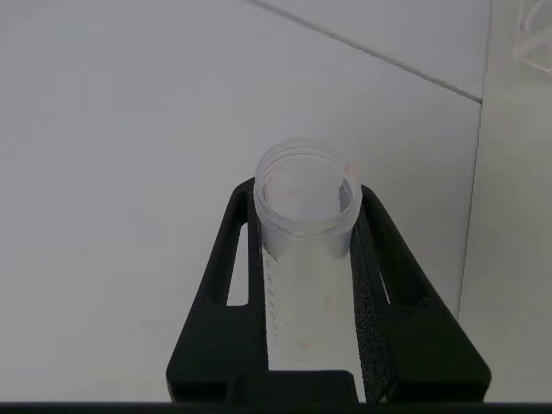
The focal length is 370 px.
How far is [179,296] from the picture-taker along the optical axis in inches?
11.33

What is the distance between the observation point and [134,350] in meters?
0.275

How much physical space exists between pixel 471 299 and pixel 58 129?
1.332 ft

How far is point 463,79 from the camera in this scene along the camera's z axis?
39.8 cm

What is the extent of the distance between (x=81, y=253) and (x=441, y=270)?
332 mm

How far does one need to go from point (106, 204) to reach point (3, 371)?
130 mm

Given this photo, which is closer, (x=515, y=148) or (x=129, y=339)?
(x=129, y=339)

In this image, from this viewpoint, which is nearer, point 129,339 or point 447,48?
point 129,339

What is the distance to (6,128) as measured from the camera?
25.1 centimetres

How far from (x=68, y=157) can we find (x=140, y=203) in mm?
59

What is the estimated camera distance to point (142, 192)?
28.1 centimetres

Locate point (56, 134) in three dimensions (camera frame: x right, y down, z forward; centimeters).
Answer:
(-15.7, -5.2, 26.1)

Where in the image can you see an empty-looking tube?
(306, 230)

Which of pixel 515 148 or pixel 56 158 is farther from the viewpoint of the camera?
pixel 515 148

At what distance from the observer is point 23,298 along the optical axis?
251mm

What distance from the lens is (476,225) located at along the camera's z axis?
1.311ft

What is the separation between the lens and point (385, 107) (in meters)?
0.363

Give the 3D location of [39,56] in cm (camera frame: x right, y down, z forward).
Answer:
(-16.9, -10.8, 25.9)
